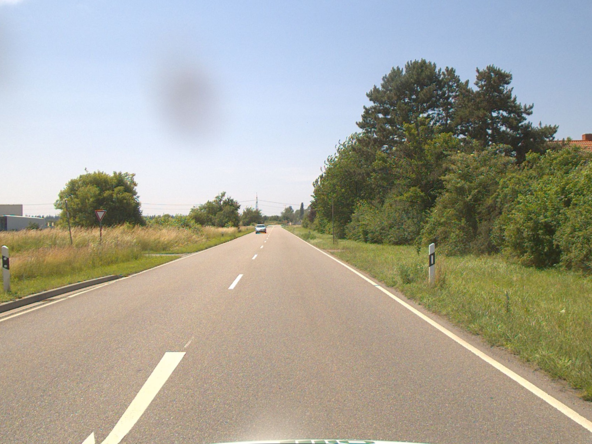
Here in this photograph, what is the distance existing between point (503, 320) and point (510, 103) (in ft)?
91.0

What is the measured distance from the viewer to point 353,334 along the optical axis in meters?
8.25

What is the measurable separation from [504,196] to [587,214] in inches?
192

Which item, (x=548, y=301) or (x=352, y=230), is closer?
(x=548, y=301)

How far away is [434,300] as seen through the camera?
10985mm

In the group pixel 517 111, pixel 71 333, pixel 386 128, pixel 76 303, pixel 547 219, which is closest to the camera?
pixel 71 333

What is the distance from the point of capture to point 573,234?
651 inches

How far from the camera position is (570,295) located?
12350 millimetres

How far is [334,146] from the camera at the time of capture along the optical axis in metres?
65.5

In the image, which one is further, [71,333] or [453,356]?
[71,333]

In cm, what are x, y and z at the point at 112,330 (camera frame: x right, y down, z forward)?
(-268, 151, 873)

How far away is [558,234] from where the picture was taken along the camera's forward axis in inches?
663

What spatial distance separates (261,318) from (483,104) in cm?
2801

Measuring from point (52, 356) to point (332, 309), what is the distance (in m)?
5.07

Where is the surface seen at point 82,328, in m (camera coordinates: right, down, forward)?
(-3.20, 1.52, 8.98)

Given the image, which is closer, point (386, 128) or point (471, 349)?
point (471, 349)

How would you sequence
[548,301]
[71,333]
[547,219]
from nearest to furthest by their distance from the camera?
1. [71,333]
2. [548,301]
3. [547,219]

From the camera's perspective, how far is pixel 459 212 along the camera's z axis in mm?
26917

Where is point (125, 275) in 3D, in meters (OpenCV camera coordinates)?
(-5.40, 1.61, 18.88)

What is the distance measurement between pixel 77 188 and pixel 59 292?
36.6 meters

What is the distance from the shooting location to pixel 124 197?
47.4 m

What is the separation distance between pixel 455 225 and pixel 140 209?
30771 mm

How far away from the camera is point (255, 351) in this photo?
23.6ft
